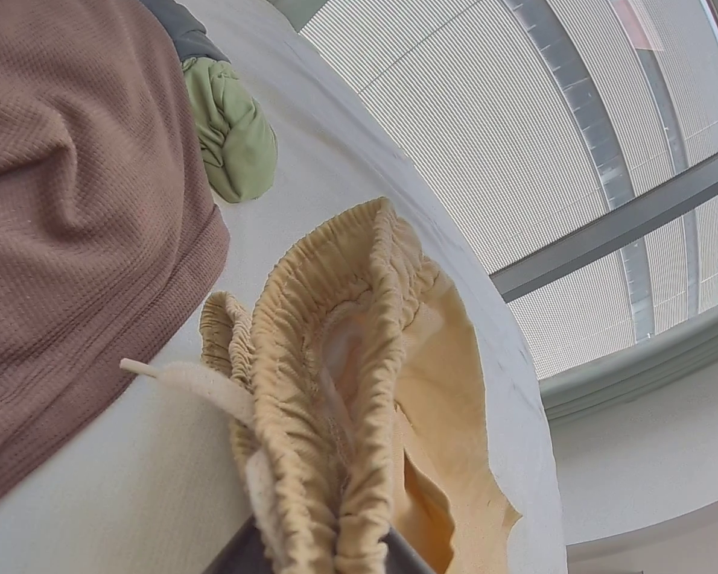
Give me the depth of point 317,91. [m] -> I'd estimate 0.546 m.
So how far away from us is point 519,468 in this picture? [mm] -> 509 mm.
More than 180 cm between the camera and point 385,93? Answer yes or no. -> no
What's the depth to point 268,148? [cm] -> That's 23.6 cm.
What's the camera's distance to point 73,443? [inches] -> Roughly 3.1 in.
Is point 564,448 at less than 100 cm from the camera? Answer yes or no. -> no
